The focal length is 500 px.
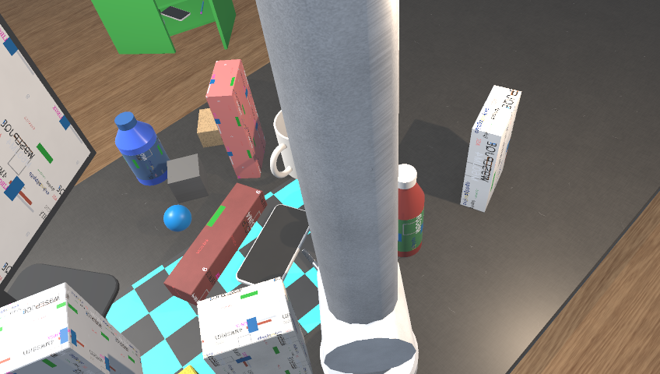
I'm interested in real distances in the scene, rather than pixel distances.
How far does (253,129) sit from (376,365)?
44.3 centimetres

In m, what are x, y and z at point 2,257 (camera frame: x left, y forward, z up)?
(0.410, 0.622, -0.088)

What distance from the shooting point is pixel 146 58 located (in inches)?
89.85

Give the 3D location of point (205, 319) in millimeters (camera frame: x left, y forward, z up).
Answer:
(127, 508, -136)

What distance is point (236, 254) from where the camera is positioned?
74.7 cm

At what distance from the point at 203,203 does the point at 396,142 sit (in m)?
0.567

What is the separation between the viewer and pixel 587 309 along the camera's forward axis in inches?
52.09

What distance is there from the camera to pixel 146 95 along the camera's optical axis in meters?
2.111

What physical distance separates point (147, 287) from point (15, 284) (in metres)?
0.207

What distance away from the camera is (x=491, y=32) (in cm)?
102.4

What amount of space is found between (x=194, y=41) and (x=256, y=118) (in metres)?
1.679

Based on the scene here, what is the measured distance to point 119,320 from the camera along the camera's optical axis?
699mm

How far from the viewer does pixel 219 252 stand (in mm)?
707

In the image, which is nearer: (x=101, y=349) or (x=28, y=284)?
(x=101, y=349)

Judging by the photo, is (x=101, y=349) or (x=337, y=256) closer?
(x=337, y=256)

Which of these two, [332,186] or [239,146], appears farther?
[239,146]

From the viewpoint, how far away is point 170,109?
2035mm

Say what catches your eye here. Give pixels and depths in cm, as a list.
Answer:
- box (216, 245): 71.6 cm
- block (187, 178): 78.8 cm
- bottle (141, 149): 79.4 cm
- ball (177, 218): 75.8 cm
